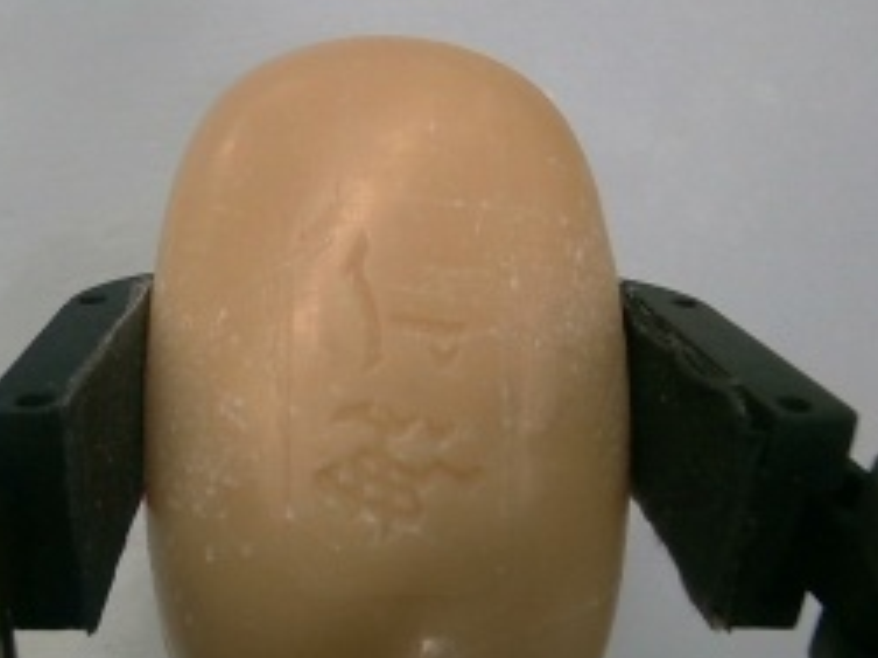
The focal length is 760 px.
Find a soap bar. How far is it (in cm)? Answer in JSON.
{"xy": [386, 351], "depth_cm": 7.6}
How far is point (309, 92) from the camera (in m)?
0.09
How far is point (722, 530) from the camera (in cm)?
7.6
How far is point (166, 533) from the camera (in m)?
0.08
